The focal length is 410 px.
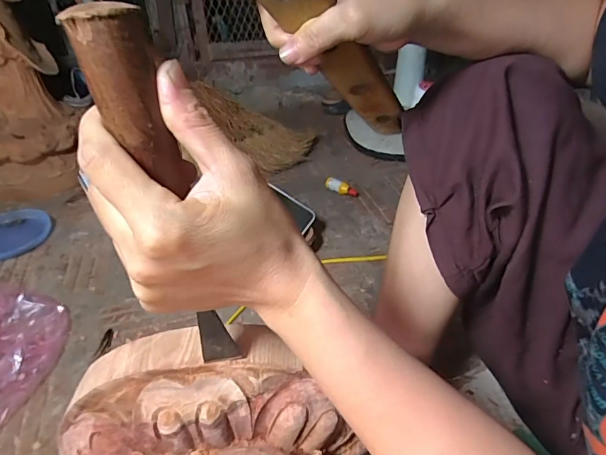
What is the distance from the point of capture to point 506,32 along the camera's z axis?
31.0 cm

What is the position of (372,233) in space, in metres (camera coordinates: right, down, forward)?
(0.133, 0.011, 0.774)

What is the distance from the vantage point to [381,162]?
3.198 ft

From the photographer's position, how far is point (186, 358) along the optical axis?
0.903ft

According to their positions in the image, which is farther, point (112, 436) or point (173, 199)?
point (112, 436)

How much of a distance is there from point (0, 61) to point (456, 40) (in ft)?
2.802

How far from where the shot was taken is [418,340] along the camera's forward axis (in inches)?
15.49

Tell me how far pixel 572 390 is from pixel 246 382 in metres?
0.304

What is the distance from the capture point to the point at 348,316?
212 millimetres

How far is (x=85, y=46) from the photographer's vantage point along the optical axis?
16.6 centimetres

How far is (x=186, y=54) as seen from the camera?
3.408ft

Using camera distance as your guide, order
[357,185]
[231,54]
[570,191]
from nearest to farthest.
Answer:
1. [570,191]
2. [357,185]
3. [231,54]

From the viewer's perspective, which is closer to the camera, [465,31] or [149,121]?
[149,121]

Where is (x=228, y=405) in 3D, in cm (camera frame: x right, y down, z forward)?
(-4.7, 11.5, 27.3)

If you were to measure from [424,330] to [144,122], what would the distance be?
0.313m

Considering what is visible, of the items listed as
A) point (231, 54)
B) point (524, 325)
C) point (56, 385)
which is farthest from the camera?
point (231, 54)

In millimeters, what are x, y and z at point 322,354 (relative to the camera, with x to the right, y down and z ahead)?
(10, 64, 210)

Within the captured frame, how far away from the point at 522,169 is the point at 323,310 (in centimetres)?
20.1

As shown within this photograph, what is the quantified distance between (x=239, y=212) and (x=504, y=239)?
250 millimetres

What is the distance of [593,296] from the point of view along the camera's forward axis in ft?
0.934

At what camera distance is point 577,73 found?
343 mm

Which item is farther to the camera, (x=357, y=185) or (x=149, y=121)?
(x=357, y=185)

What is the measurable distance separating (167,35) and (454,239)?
90.8 centimetres
